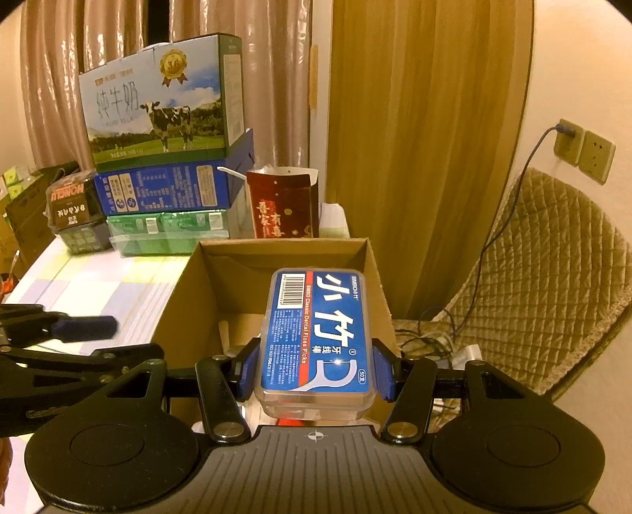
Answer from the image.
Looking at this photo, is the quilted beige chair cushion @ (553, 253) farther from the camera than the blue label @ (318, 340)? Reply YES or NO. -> YES
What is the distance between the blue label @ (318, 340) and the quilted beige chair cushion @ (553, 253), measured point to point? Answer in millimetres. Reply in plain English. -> Roughly 543 mm.
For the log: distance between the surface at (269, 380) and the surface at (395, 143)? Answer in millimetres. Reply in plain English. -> approx 582 mm
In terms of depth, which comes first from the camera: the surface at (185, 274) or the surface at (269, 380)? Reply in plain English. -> The surface at (269, 380) is closer.
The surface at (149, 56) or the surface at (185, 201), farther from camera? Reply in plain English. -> My answer is the surface at (185, 201).
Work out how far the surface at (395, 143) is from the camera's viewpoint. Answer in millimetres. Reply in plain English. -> 564 mm, roughly.
